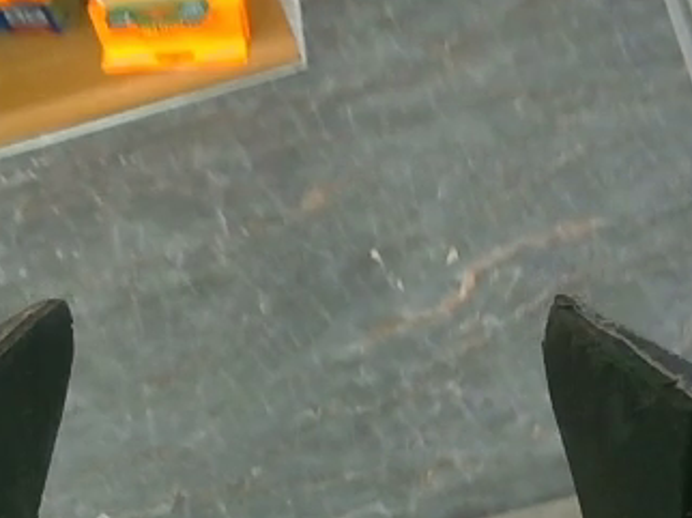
[request] Depth reading at the spot at pixel (220,198)?
[reply] around 54.9 cm
[request] Which sits further from the lens, the spot at pixel (215,190) or the spot at pixel (33,418)?
[reply] the spot at pixel (215,190)
[request] Depth of the spot at pixel (512,20) from the viewer?
[reply] around 60.8 cm
[request] How far off is the spot at pixel (564,478) from whoever took this picture?
[reply] around 47.5 cm
